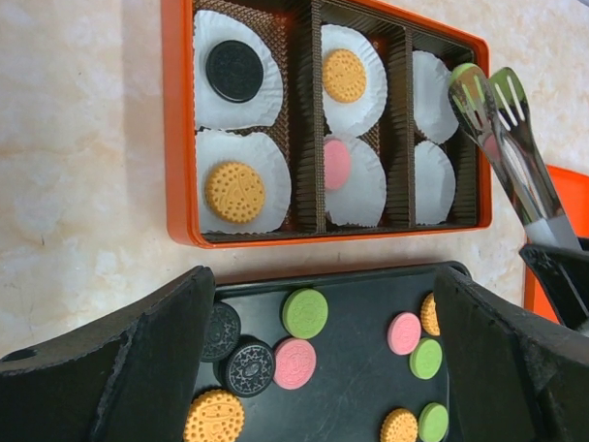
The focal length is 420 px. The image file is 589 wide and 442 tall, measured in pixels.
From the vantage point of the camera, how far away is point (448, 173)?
0.46m

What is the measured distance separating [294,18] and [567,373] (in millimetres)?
345

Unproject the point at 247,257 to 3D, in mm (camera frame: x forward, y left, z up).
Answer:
(353, 39, -30)

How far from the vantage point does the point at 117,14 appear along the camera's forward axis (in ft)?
0.99

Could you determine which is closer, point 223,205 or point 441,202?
point 223,205

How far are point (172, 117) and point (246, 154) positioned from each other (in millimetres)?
66

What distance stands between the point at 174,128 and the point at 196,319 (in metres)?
0.19

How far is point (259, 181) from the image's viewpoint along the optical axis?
1.122 ft

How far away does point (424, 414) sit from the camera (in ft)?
1.50

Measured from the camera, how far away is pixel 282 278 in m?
0.34

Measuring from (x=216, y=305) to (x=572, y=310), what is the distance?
0.875ft

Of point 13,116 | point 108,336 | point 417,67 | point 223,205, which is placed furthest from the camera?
point 417,67

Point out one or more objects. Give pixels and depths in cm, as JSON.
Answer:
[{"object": "green cookie", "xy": [463, 75], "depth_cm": 36.8}]

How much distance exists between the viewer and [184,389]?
0.12 metres

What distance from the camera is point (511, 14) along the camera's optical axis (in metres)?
0.55

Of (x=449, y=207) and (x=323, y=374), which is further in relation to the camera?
(x=449, y=207)

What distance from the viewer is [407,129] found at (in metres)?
0.39

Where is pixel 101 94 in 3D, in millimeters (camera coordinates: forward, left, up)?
(296, 132, 87)
